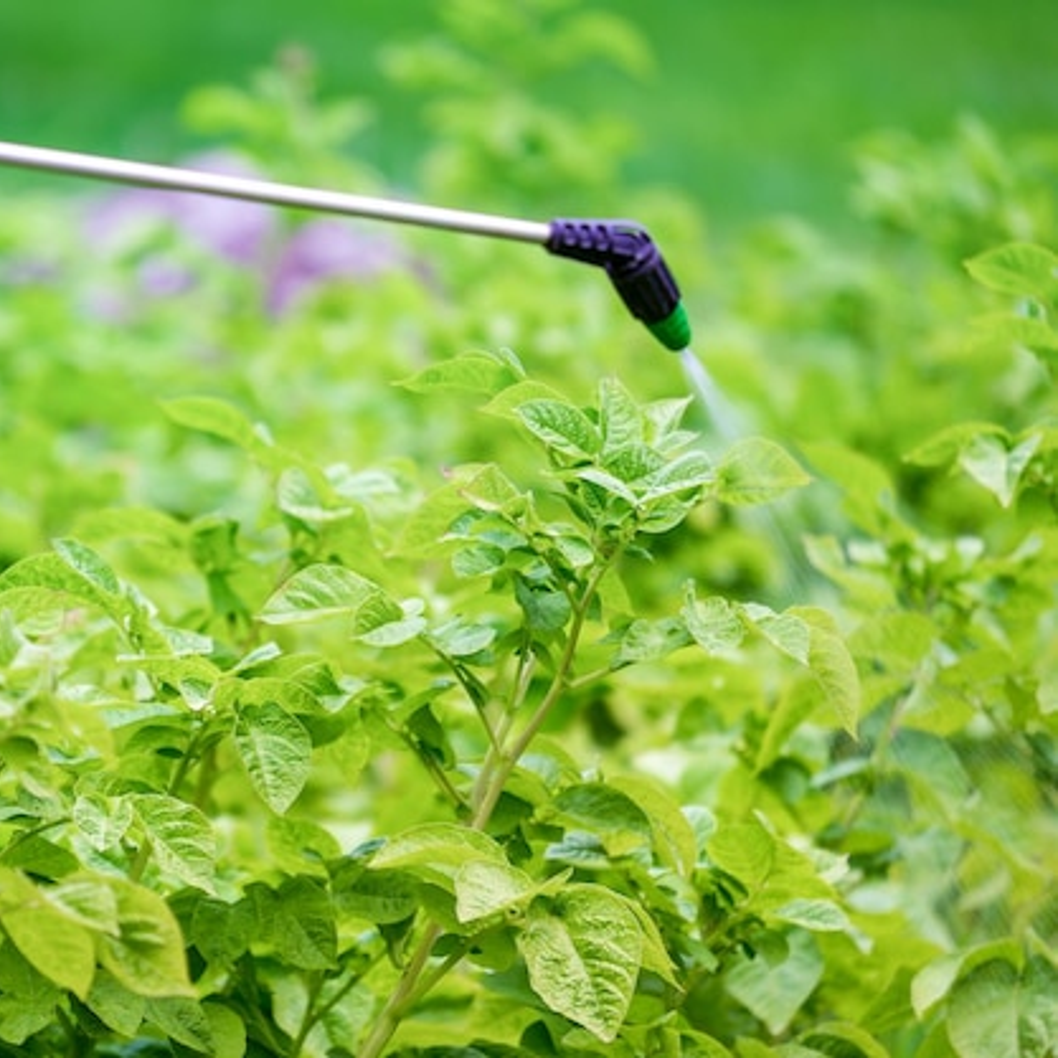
range the potato plant leaf seen at 584,957 to the chrome metal tube seen at 62,158 ... 0.4 meters
range the surface at 498,797 to the surface at 1051,508 ... 0.3 meters
range the surface at 74,907 to the black sprayer nozzle seen at 627,272 ... 0.5 meters
more remote of the surface at 74,907 and the black sprayer nozzle seen at 627,272 ... the black sprayer nozzle seen at 627,272
closer to viewer the potato plant leaf seen at 584,957 vs the surface at 1051,508 ... the potato plant leaf seen at 584,957
